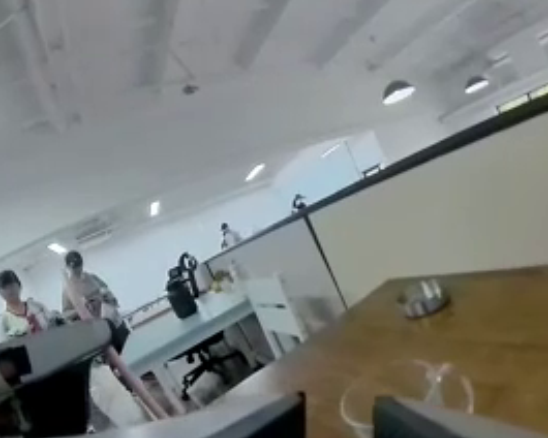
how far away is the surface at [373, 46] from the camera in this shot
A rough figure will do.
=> Estimated at 474 cm.
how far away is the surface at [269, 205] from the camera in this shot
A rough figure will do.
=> Estimated at 528 cm.
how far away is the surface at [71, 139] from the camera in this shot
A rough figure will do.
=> Estimated at 396 cm.
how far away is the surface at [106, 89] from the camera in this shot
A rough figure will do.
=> Estimated at 381 cm.
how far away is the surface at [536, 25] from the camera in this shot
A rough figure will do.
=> Estimated at 379 cm.
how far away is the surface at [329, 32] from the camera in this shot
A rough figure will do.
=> Estimated at 433 cm.
